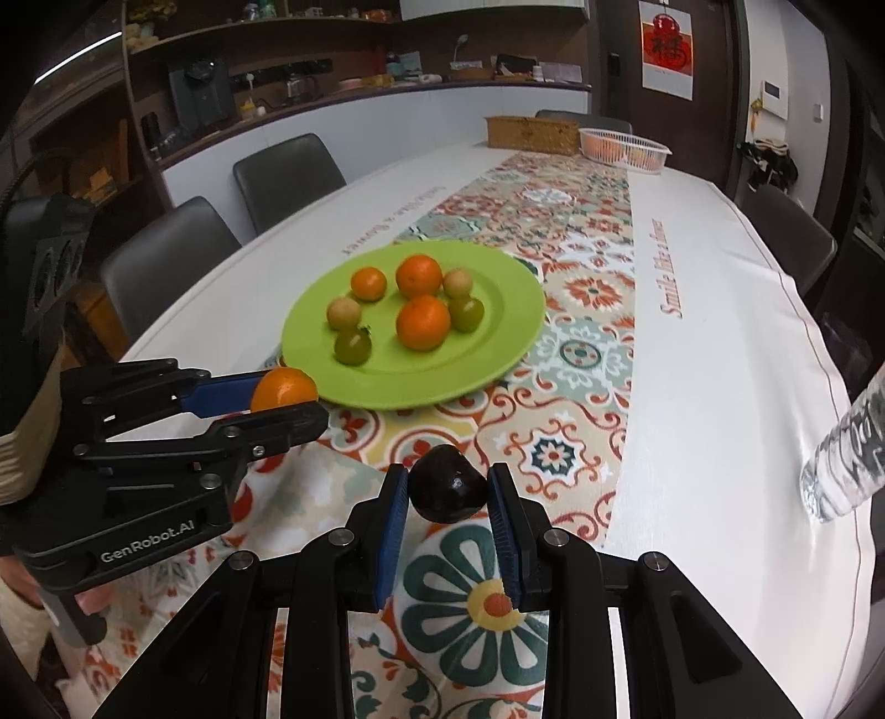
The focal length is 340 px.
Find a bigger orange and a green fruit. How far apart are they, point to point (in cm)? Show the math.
Bigger orange: pixel (422, 321), depth ≈ 23.4 cm
Green fruit: pixel (465, 310), depth ≈ 24.8 cm
Difference in the image plane ≈ 3.2 cm
Depth difference = 24.8 − 23.4 = 1.4 cm
Total distance = √(difference in the image plane² + depth difference²) = √(3.2² + 1.4²) = 3.5 cm
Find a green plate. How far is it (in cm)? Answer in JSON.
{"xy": [397, 378], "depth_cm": 22.6}
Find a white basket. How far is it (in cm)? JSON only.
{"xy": [613, 148], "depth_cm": 63.0}
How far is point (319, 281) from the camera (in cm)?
31.3
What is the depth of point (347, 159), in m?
1.15
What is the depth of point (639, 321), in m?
0.27
